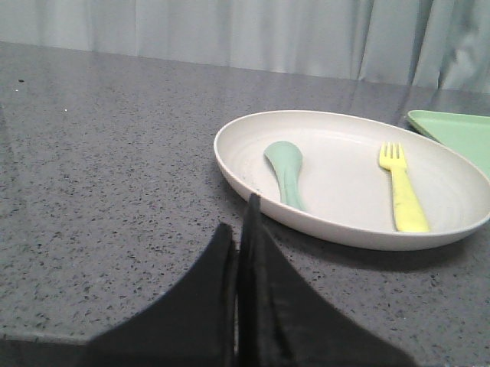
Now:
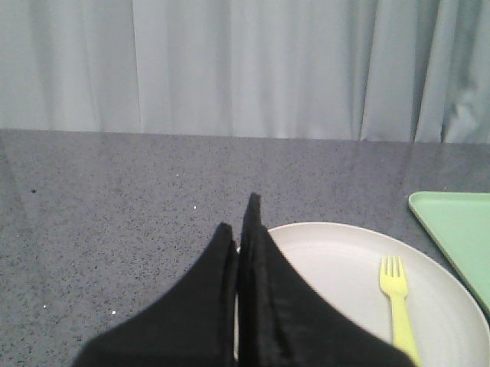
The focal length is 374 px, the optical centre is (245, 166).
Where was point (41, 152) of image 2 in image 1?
[30, 60]
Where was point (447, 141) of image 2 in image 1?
[444, 87]
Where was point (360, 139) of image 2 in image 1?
[359, 79]
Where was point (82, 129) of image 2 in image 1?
[74, 49]
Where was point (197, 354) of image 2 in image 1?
on the gripper
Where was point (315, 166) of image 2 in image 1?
[314, 92]
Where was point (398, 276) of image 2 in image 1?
[397, 158]
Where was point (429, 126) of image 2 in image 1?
[428, 70]
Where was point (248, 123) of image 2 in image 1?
[246, 55]
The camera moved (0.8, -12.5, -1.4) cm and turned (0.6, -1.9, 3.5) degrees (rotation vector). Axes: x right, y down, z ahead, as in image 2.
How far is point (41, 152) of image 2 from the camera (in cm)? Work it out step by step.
In image 1: (30, 60)
Lens distortion: small
Corrected for the turn = (30, 60) rotated by (-0.6, 1.9, -3.5) degrees = (41, 79)
Disparity in y = 79 - 152 = -73 px
Pixels from centre = 79 - 166 = -87 px
Depth = (focal length × move down - pixels from centre × move ahead) / disparity = (374 × (-12.5) - (-87) × (-1.4)) / (-73) = (-4675 - 121.8) / (-73) = -4796.8 / (-73) = 65.7 cm
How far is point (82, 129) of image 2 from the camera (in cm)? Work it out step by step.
In image 1: (74, 49)
Lens distortion: small
Corrected for the turn = (74, 49) rotated by (-0.6, 1.9, -3.5) degrees = (83, 65)
Disparity in y = 65 - 129 = -64 px
Pixels from centre = 65 - 166 = -101 px
Depth = (focal length × move down - pixels from centre × move ahead) / disparity = (374 × (-12.5) - (-101) × (-1.4)) / (-64) = (-4675 - 141.4) / (-64) = -4816.4 / (-64) = 75.3 cm
